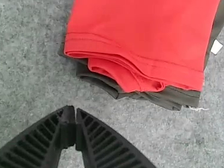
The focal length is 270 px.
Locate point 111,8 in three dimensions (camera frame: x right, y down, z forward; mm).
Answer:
(0, -71, 247)

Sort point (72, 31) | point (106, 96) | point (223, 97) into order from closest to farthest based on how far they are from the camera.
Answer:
point (72, 31) < point (106, 96) < point (223, 97)

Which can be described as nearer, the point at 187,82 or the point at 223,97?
the point at 187,82

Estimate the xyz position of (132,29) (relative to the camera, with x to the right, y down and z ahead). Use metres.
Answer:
(0.019, -0.051, 0.251)

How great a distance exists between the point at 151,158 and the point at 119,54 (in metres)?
0.151

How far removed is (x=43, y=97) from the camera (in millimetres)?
272

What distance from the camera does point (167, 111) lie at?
329mm

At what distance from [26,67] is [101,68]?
0.258ft

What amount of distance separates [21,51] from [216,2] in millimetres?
201

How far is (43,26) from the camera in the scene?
0.264 metres

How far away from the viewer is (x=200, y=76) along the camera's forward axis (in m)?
0.265

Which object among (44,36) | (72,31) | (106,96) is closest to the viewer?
(72,31)

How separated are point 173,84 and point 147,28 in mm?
59

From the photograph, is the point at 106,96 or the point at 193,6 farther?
the point at 106,96

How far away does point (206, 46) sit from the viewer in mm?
273

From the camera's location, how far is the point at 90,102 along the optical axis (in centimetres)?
29.1

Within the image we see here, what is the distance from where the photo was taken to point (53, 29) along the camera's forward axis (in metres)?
0.268

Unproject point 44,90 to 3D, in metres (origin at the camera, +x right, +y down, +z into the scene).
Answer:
(-0.070, 0.007, 0.271)

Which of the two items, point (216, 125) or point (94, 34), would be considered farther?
point (216, 125)

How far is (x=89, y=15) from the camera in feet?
0.796

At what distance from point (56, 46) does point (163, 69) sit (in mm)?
110

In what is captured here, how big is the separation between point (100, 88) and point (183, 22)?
0.107 meters

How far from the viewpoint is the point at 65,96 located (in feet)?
0.917
